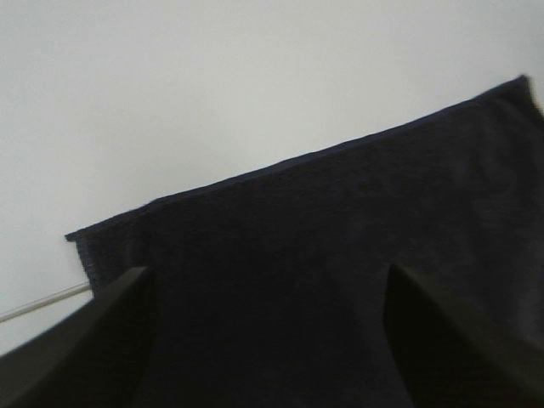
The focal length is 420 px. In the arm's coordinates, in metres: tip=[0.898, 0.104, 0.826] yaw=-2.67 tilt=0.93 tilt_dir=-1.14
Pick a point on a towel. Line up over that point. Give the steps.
Towel: at (340, 254)
Going straight down, the gripper lands at: (254, 359)
Error right in the picture ≈ 0.047 m
Error up in the picture ≈ 0.056 m
Picture right, in the arm's axes = (cos(yaw), sin(yaw)) = (cos(-2.67), sin(-2.67)) = (-0.891, -0.454)
Picture up, in the arm's axes = (-sin(yaw), cos(yaw)) = (0.454, -0.891)
Move = error right · picture right + error up · picture up = 0.047 · (-0.891, -0.454) + 0.056 · (0.454, -0.891) = (-0.016, -0.071) m
New position = tip + move = (0.898, 0.104) + (-0.016, -0.071) = (0.882, 0.033) m
Distance to move = √((-0.016)² + (-0.071)²) = 0.073 m
Lined up before moving (within 0.02 m)? 0.073 ≥ 0.02, so no
